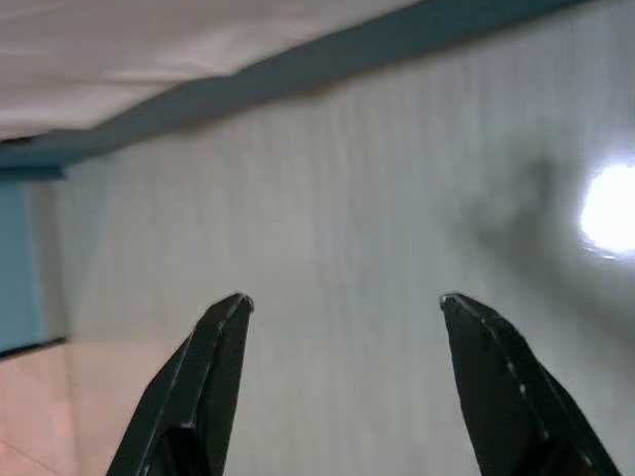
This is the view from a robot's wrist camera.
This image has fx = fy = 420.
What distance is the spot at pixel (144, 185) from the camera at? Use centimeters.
84.7 cm
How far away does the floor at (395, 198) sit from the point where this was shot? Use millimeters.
534 mm
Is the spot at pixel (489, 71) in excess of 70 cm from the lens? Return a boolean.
false
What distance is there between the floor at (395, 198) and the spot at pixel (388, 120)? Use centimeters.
9.9 cm
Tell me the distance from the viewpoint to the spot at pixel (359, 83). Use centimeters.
54.3 cm
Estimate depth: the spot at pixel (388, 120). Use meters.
0.529 m
